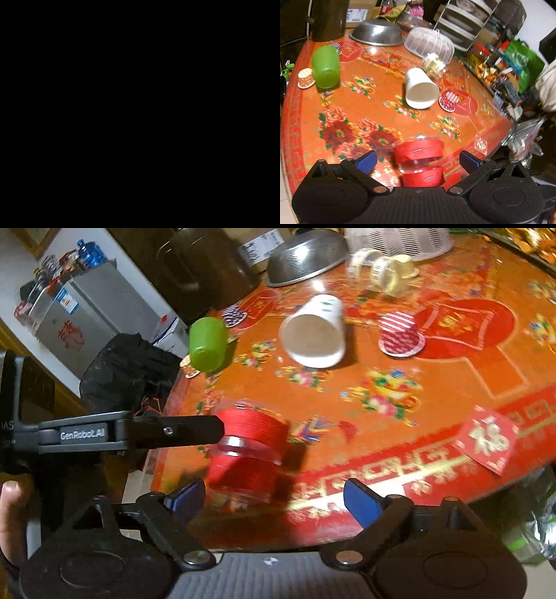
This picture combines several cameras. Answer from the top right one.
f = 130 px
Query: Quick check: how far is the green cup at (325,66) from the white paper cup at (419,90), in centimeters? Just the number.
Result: 20.2
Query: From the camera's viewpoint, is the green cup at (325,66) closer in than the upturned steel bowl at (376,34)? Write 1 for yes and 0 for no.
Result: 1
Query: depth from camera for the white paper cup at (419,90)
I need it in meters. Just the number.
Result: 0.254
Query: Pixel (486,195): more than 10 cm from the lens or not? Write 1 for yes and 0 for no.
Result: 0
